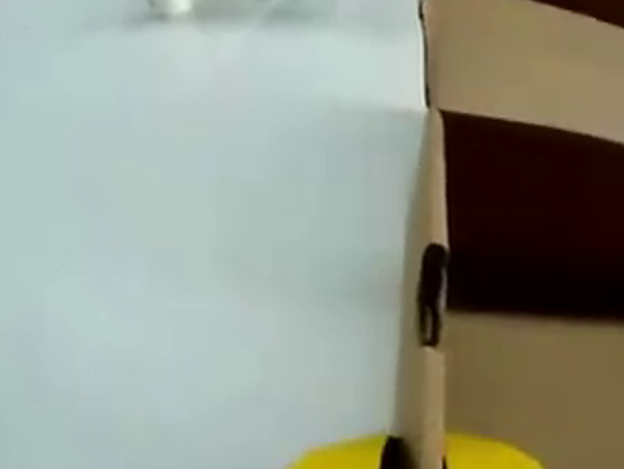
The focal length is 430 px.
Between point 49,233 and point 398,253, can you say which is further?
point 49,233

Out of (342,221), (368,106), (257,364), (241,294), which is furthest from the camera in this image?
(368,106)

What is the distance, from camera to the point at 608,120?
0.150 meters

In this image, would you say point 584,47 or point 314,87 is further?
point 314,87

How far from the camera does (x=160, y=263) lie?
21.8 cm

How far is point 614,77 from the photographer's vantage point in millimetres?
166

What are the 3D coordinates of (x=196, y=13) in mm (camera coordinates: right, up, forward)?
(-151, 258, 451)

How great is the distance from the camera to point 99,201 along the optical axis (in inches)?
9.94

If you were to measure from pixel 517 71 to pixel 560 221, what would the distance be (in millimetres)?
71

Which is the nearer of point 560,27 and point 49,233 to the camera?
point 560,27

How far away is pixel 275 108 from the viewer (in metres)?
0.302

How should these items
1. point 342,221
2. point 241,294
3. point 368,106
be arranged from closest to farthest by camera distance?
point 241,294, point 342,221, point 368,106

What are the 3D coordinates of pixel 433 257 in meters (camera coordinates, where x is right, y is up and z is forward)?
(0.029, -0.006, 0.099)

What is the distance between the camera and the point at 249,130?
28.6cm

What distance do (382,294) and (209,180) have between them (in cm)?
12.7

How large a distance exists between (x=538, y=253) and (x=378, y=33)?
301mm

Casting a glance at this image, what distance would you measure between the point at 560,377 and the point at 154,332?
18.5 centimetres

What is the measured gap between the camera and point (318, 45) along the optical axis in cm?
36.8

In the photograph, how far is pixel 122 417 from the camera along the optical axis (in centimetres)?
16.6

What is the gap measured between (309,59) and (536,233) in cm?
26.1

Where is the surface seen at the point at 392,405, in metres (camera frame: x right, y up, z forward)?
(0.031, -0.070, 0.163)

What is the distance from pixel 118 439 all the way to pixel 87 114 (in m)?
0.271

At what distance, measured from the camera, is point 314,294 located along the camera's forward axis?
0.657ft
